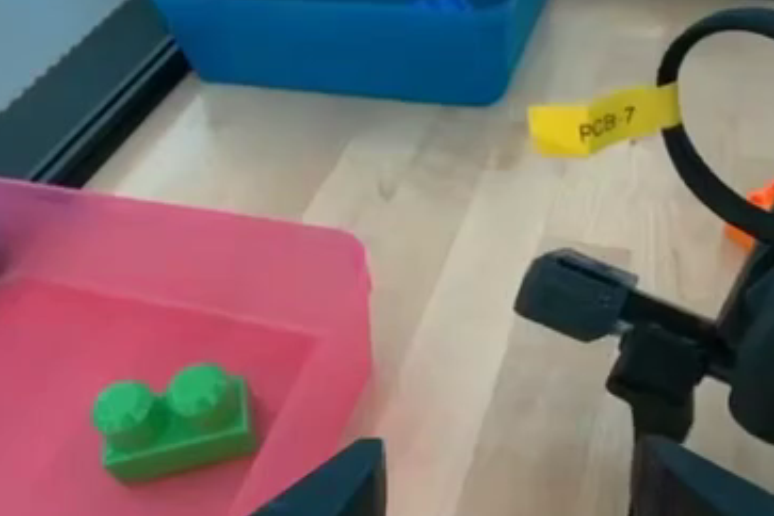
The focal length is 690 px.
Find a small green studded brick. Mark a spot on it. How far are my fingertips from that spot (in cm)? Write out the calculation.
Where the fingertips would meet: pixel (509, 477), depth ≈ 11.0 cm
Small green studded brick: pixel (175, 431), depth ≈ 29.9 cm
Ahead = object depth - fingertip depth = 29.9 - 11.0 = 18.9 cm
Right of the fingertips ≈ -12.7 cm
Down from the fingertips ≈ 1.4 cm
Straight-line distance = √(ahead² + right² + down²) = √(18.9² + (-12.7)² + 1.4²) = 22.8 cm
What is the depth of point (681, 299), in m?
0.343
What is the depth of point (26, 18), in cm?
252.7
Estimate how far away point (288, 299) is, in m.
0.343
